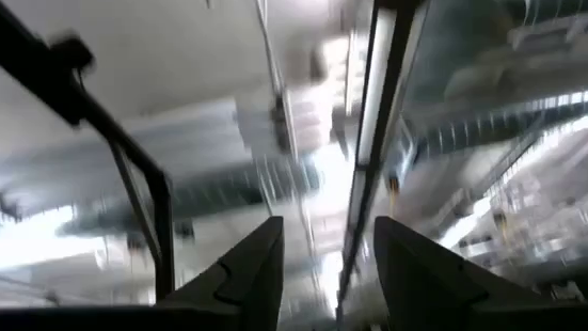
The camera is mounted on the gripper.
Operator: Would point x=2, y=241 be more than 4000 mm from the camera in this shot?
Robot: No.
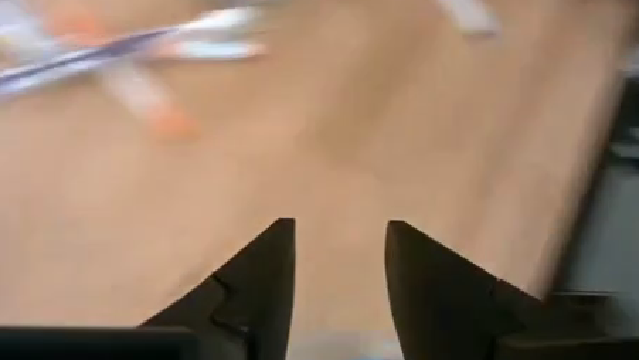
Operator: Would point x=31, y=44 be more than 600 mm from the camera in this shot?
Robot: No.
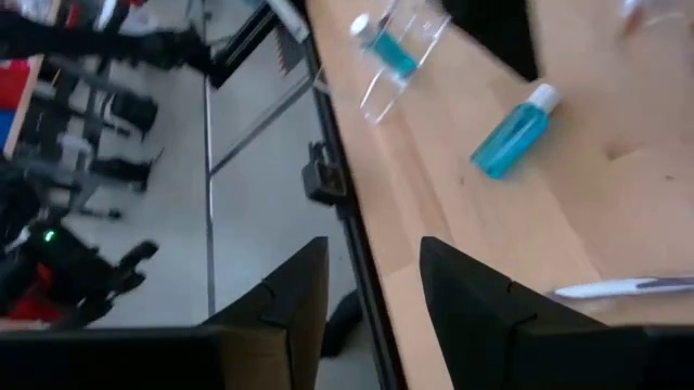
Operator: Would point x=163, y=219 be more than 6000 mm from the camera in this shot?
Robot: No.
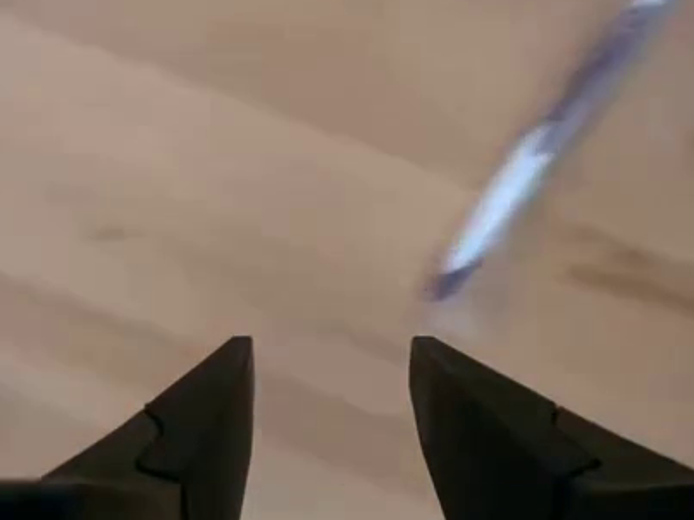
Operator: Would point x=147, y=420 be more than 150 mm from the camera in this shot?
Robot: No.
